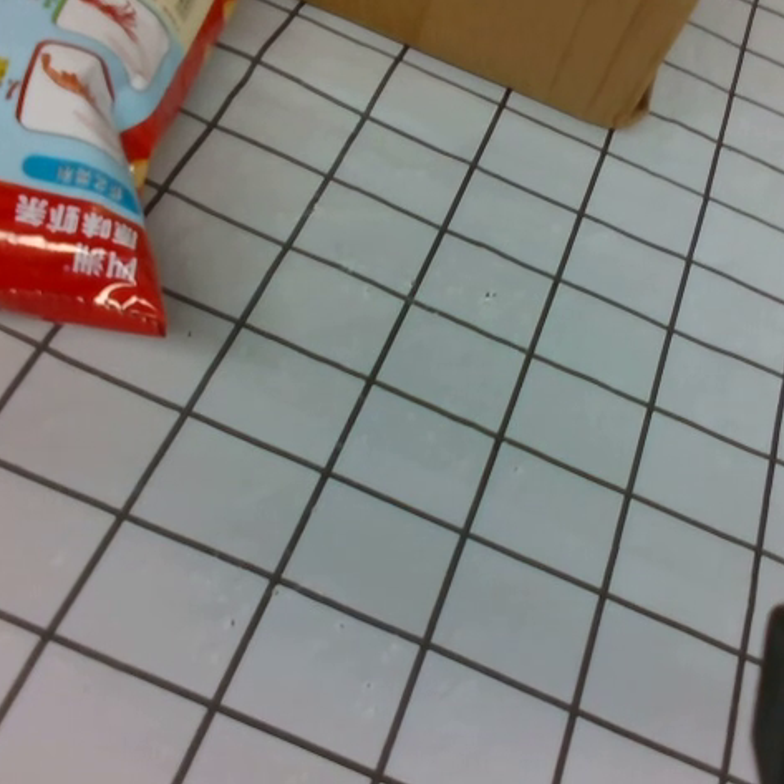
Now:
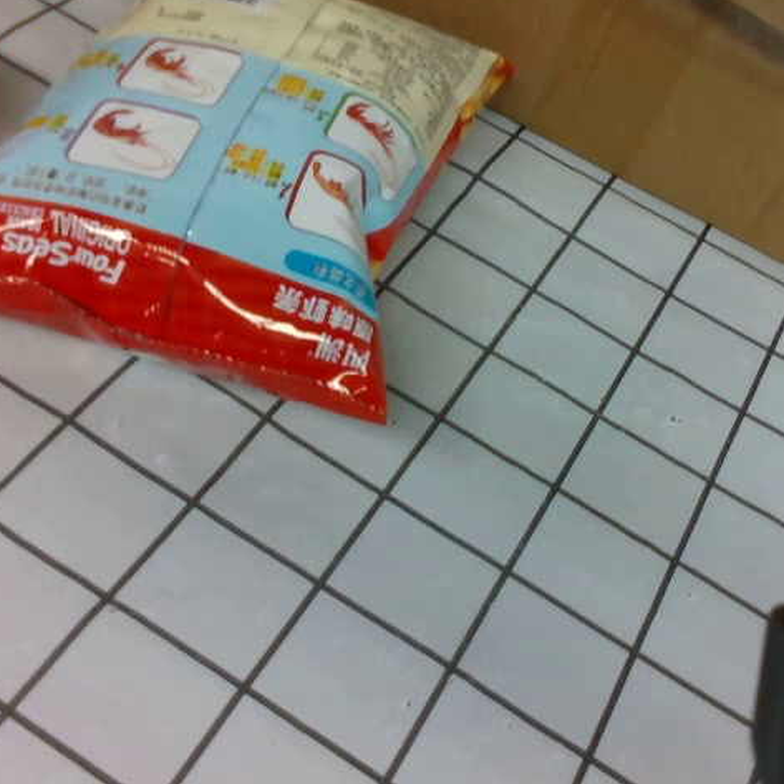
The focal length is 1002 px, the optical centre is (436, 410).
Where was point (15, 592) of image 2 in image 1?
out of view
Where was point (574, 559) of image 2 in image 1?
[396, 450]
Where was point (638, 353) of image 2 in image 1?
[447, 232]
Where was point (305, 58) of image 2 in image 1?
out of view
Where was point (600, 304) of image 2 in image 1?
[402, 184]
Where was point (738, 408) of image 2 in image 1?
[552, 276]
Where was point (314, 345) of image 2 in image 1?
[70, 258]
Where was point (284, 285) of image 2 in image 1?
[24, 196]
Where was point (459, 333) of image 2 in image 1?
[253, 231]
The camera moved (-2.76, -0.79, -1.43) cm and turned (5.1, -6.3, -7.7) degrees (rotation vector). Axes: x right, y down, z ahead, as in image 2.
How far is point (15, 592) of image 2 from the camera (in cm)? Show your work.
Same point in image 1: out of view, so can't triangulate
Estimated depth ~ 28.8 cm
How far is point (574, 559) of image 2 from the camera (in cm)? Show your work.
Same point in image 1: (396, 450)
Lens distortion: small
With the camera's turn undone = (396, 450) rotated by (-5.1, 6.3, 7.7) degrees = (495, 541)
Parallax in x = 495 - 574 = -79 px
Pixels from centre = 495 - 436 = 59 px
Depth = (focal length * move right - pixels from centre * move ahead) / parallax = (1002 * (-2.76) - 59 * (-1.43)) / (-79) = (-2765.52 - (-84.37)) / (-79) = -2681.15 / (-79) = 33.9 cm
